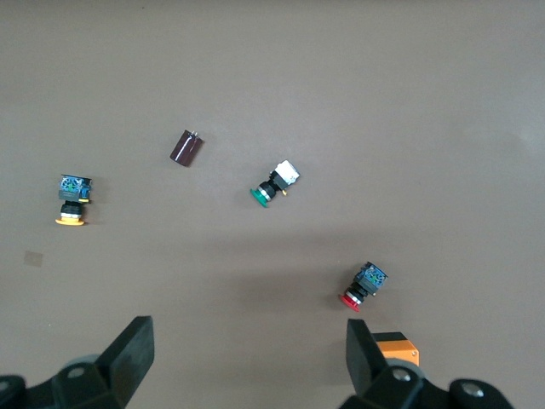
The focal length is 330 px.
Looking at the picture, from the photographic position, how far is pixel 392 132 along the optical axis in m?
0.539

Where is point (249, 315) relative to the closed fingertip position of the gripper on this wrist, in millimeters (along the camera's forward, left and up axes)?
(394, 33, -126)

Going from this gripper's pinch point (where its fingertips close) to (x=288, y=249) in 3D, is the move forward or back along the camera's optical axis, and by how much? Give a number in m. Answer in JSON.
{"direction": "forward", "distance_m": 0.387}

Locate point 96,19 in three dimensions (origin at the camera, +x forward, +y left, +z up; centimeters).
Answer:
(52.2, 28.5, 29.9)

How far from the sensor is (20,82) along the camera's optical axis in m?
0.528

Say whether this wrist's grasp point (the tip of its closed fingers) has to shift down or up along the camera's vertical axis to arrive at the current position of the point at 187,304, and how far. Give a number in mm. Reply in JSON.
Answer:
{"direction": "down", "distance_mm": 107}

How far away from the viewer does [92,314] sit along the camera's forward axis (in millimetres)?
554

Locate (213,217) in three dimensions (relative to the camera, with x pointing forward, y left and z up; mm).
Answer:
(546, 101, -20)

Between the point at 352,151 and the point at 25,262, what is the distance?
57.7cm

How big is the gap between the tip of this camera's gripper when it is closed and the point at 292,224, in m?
0.387

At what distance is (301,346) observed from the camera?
1.844 feet

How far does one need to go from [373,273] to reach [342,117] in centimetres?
25.8

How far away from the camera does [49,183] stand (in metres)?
0.540

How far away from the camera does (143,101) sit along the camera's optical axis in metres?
0.532

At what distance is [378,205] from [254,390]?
0.382 meters

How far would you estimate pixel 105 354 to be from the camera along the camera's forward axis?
0.384 ft

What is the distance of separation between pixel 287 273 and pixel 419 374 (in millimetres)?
444

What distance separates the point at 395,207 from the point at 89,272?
1.717ft

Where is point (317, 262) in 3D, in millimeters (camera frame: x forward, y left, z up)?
(552, -71, -94)

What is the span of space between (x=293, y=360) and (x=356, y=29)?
56.1 centimetres

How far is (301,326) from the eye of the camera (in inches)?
22.04

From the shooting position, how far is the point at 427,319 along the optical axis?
561 mm
